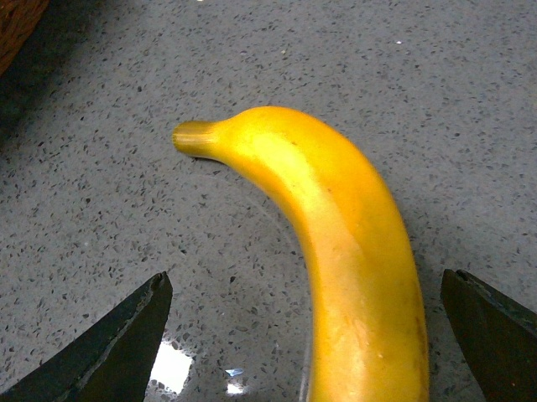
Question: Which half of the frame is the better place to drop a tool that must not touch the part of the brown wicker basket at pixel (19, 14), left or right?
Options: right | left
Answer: right

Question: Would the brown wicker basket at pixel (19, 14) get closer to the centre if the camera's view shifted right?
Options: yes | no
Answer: no

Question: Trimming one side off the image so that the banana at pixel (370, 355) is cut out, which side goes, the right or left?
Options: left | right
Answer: right

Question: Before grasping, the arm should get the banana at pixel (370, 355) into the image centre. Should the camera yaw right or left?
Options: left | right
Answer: right

